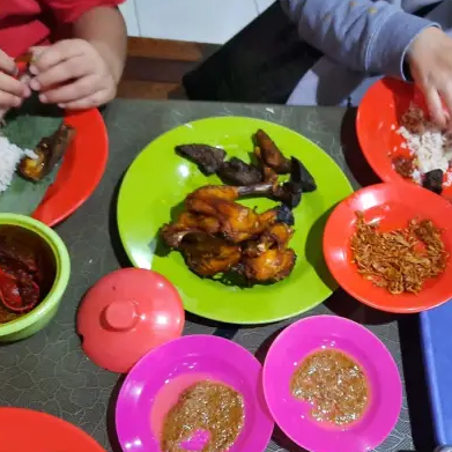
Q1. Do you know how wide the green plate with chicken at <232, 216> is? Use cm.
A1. About 24.2 cm

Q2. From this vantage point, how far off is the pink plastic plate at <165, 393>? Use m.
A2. About 0.717 m

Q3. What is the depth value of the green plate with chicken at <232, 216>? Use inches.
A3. About 30.2 in

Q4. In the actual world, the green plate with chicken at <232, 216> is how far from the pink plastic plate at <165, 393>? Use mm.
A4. About 180 mm

